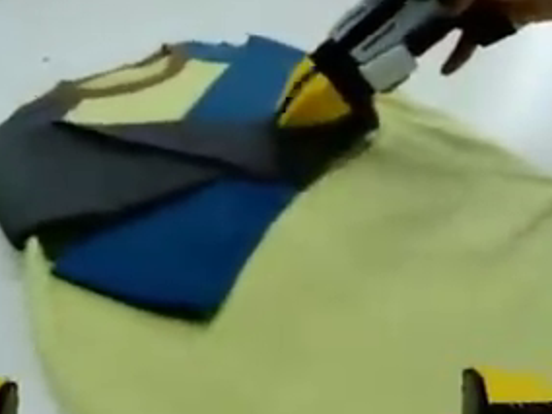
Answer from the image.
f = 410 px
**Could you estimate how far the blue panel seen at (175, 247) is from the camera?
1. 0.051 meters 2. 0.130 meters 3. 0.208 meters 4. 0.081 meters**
3. 0.208 meters

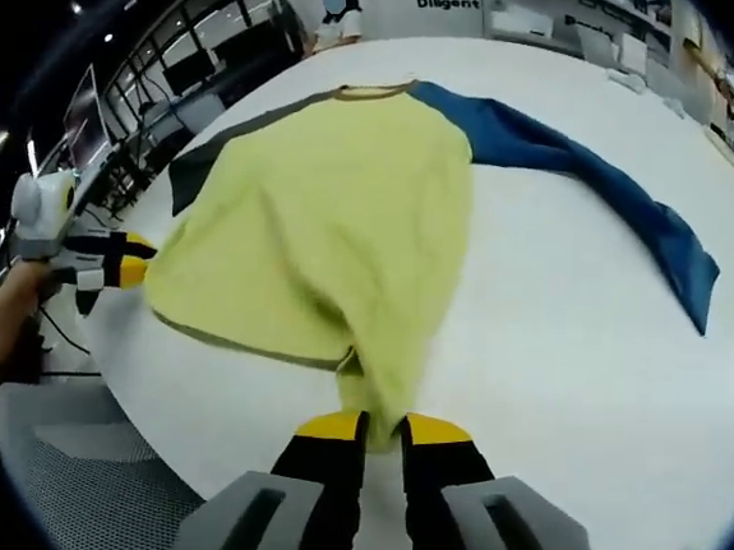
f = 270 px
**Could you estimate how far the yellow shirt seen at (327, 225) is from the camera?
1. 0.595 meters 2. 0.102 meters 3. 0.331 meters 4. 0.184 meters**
4. 0.184 meters

